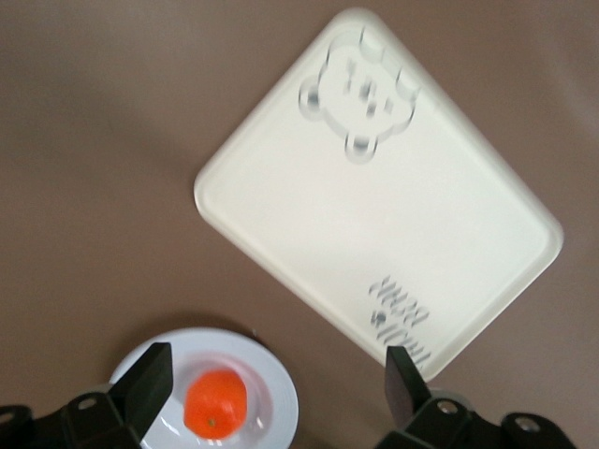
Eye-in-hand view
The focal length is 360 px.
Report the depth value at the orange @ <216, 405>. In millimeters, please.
The camera is 396 mm from the orange @ <216, 405>.
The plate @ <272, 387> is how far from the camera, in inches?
Depth: 16.6 in.
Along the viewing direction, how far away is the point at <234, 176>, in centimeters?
38.8 cm.
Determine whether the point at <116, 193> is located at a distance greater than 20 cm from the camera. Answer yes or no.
Yes.
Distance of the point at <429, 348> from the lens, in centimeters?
It's 45.5 cm away.
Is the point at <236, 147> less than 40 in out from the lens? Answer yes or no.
Yes.
